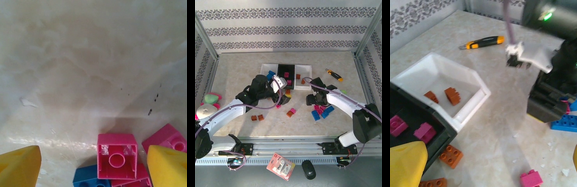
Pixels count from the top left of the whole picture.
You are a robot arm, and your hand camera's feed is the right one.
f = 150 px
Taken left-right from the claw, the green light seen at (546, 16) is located 45 millimeters right.
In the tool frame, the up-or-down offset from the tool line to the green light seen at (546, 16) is 75 millimeters up.
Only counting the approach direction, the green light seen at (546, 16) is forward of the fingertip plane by 100 millimeters.
